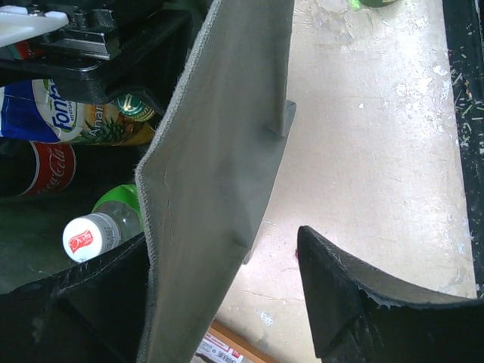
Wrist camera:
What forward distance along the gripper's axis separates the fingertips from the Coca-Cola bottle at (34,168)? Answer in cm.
The Coca-Cola bottle at (34,168): 10.4 cm.

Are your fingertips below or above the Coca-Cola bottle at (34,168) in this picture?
In the picture, the fingertips are below the Coca-Cola bottle at (34,168).

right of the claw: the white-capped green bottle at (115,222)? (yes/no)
no

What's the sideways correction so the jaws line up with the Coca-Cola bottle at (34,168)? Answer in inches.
That's 7.0 in to the left.

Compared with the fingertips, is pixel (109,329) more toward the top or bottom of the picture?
Pixel (109,329) is closer to the bottom edge than the fingertips.

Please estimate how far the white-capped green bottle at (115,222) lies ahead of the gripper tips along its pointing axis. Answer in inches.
Something like 1.2 in.

